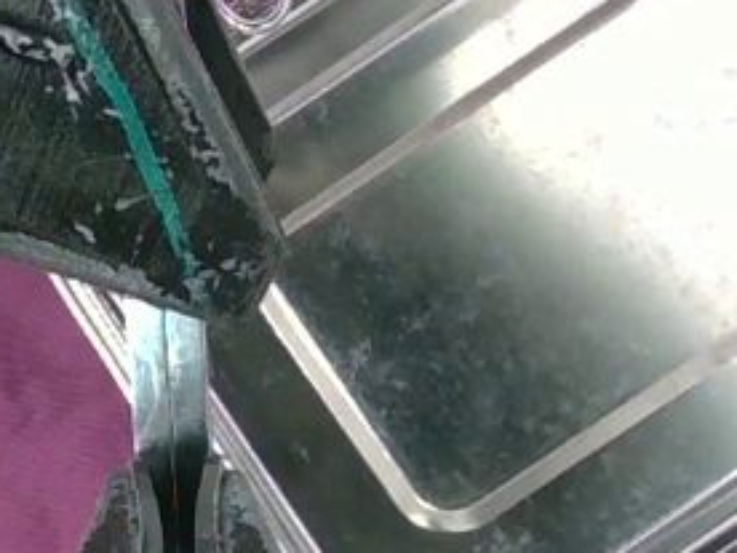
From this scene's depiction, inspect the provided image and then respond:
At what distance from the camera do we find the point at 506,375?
30.1cm

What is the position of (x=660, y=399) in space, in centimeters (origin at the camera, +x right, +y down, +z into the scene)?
(7.1, 3.1, 30.0)

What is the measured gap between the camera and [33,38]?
11.7cm

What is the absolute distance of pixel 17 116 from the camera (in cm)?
12.0

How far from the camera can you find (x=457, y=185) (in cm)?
31.4

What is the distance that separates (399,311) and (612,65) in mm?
87

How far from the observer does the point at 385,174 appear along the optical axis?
12.39 inches

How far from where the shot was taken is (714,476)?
294 millimetres

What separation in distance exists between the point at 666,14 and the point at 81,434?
0.192 m

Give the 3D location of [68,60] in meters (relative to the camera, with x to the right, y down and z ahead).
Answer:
(-0.031, -0.022, 0.118)

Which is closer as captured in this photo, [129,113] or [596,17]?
[129,113]

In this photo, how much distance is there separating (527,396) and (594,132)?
0.072 meters

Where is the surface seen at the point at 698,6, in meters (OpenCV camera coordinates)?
(0.085, -0.070, 0.326)

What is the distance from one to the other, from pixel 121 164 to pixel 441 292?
188 millimetres

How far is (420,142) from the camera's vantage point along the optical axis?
319mm

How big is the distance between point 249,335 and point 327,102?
0.221ft

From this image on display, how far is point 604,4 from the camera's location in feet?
1.071

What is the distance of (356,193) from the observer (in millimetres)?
314

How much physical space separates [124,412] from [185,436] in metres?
0.179
